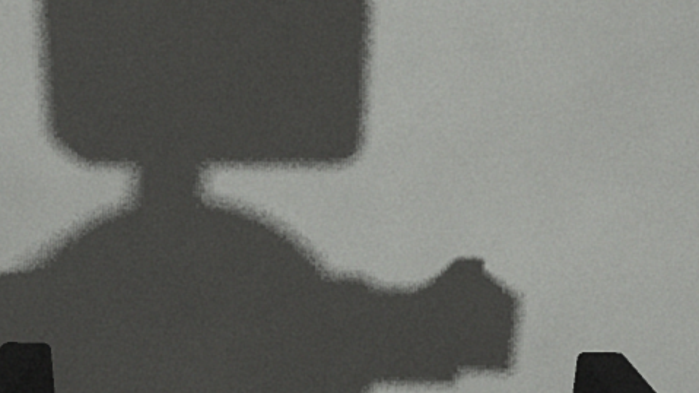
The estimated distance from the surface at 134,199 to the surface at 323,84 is 1.9 inches.
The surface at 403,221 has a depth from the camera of 6.2 inches.
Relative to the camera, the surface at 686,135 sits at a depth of 6.0 inches.
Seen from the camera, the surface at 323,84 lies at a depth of 5.7 inches.
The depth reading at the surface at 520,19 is 5.7 inches.
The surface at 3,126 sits 5.7 inches from the camera.
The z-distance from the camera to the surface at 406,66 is 5.7 inches.
